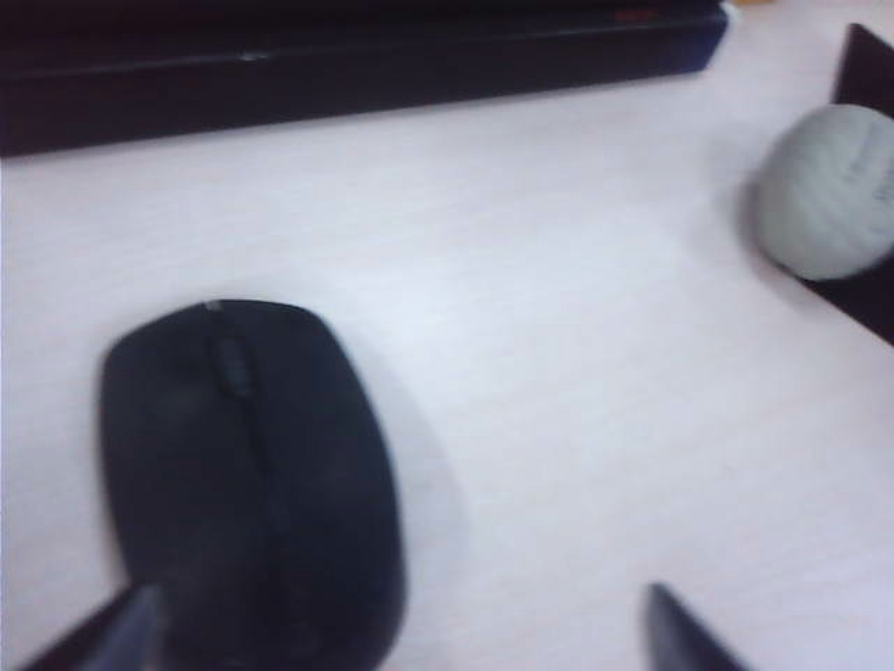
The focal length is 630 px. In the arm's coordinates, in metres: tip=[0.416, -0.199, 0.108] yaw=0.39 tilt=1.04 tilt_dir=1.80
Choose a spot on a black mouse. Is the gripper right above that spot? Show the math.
Black mouse: at (253, 499)
Going straight down, the gripper lands at: (354, 620)
Offset right in the image: about -0.024 m
Offset up in the image: about 0.022 m
Image right, in the arm's axes = (cos(yaw), sin(yaw)) = (cos(0.39), sin(0.39)) = (0.925, 0.380)
Image up, in the arm's axes = (-sin(yaw), cos(yaw)) = (-0.380, 0.925)
Move = offset right * image right + offset up * image up = -0.024 * (0.925, 0.380) + 0.022 * (-0.380, 0.925) = (-0.031, 0.011) m
Target = tip + move = (0.416, -0.199) + (-0.031, 0.011) = (0.385, -0.188) m
Length of the move = sqrt((-0.031)^2 + 0.011^2) = 0.033 m
Lined up (within 0.02 m)? 0.033 >= 0.02, so no
